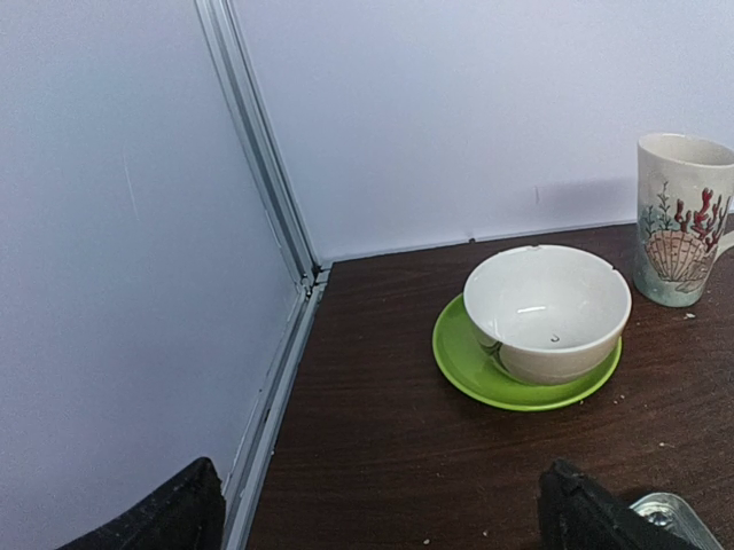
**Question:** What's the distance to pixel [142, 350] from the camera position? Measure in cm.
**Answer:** 23 cm

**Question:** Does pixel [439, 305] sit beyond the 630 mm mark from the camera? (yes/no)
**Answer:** no

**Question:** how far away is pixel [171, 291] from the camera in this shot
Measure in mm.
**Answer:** 272 mm

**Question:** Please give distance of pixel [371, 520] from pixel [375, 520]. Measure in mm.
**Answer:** 3 mm

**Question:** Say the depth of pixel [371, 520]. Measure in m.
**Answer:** 0.21 m

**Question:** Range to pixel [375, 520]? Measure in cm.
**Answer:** 21 cm

